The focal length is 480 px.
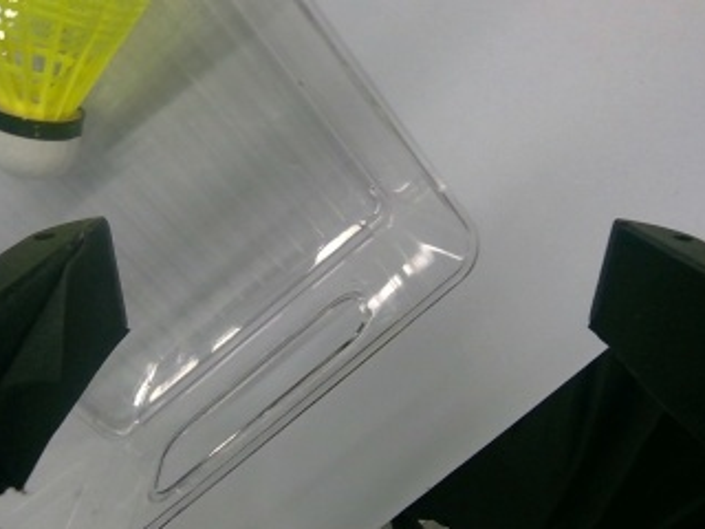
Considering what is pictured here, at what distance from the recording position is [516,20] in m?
0.19

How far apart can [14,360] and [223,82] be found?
136 millimetres

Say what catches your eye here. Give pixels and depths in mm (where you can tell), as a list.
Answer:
- clear plastic tray (399,208)
- yellow shuttlecock (45,56): 125 mm

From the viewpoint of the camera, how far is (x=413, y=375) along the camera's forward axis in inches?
8.68

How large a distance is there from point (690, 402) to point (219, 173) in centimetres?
15.6

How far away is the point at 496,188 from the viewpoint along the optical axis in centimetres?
20.6

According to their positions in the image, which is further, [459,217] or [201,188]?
[459,217]

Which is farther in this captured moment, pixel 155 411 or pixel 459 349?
pixel 459 349

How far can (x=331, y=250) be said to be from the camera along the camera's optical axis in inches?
7.74

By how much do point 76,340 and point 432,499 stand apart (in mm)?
237

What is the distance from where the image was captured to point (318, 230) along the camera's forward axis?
0.19 metres

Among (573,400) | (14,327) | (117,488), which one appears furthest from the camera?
(573,400)

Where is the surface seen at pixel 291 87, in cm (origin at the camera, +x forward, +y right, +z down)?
(17.7, -2.3, -6.6)

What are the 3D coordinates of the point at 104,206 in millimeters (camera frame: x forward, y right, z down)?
(173, -91, -22)

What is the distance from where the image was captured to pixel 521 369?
9.16 inches

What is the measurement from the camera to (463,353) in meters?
0.22

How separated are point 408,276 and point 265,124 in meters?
0.09

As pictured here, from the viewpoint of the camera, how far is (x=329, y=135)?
0.605 ft
